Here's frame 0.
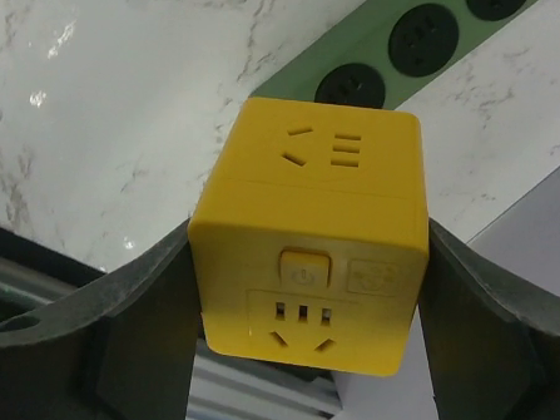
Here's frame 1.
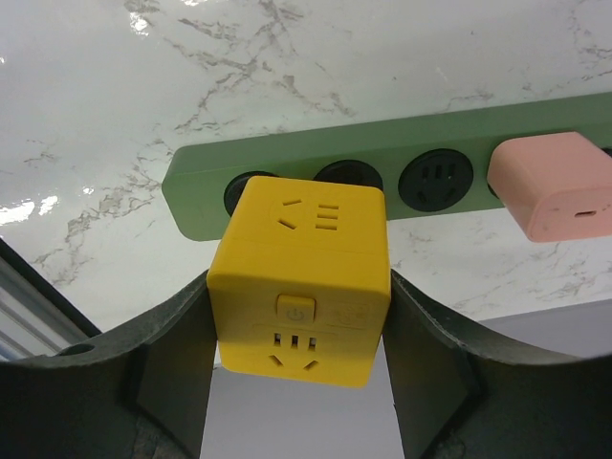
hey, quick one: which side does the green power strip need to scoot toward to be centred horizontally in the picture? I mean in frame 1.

Right.

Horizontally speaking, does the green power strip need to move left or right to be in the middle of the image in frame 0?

Left.

